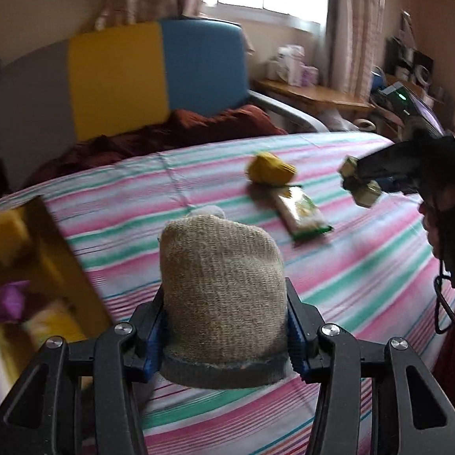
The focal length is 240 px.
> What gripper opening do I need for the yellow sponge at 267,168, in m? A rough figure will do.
It's about 0.05 m across.
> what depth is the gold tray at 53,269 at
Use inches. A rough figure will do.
Looks like 9 in.
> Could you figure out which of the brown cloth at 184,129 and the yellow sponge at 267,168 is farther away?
The more distant is the brown cloth.
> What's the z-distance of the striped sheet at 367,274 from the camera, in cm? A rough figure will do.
Depth: 25 cm.
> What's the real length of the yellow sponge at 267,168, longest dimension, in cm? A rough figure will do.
close to 7 cm
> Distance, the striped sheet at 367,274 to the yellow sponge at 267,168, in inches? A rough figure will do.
~8 in
